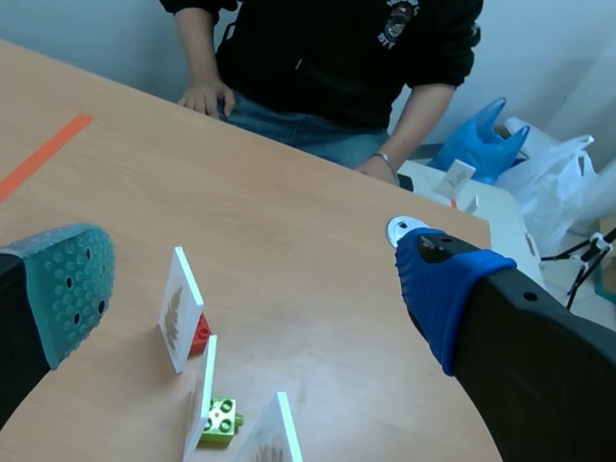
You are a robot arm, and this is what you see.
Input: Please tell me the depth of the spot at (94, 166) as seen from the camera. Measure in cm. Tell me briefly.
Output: In camera coordinates, the spot at (94, 166) has a depth of 55.1 cm.
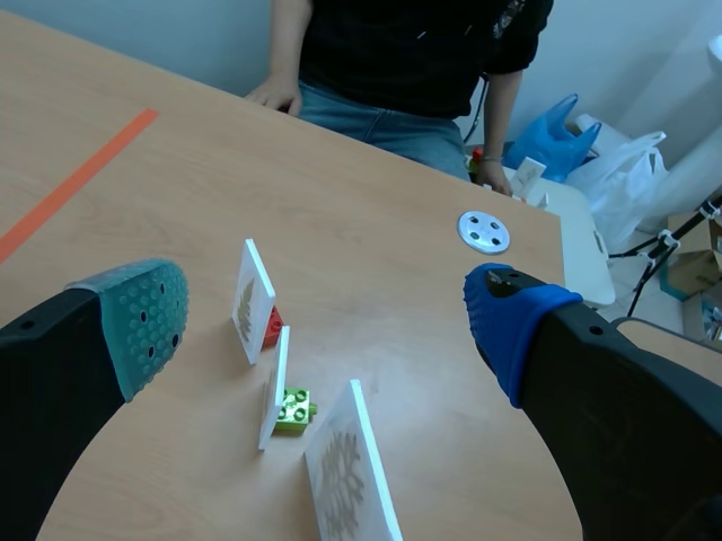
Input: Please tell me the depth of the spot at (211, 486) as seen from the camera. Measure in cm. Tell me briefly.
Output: In camera coordinates, the spot at (211, 486) has a depth of 34.3 cm.
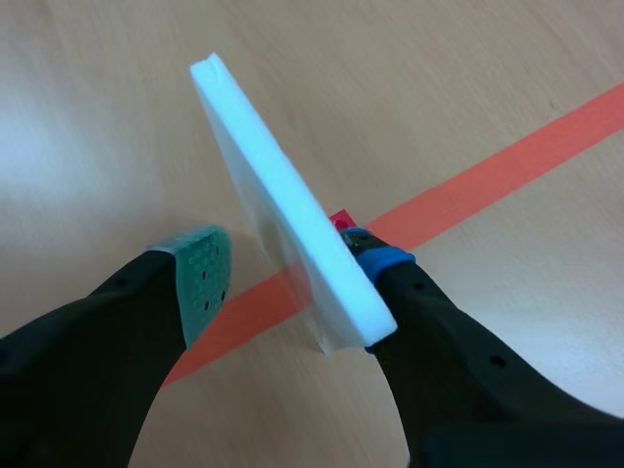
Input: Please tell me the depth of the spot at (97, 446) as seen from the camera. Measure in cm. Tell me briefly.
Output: In camera coordinates, the spot at (97, 446) has a depth of 6.3 cm.
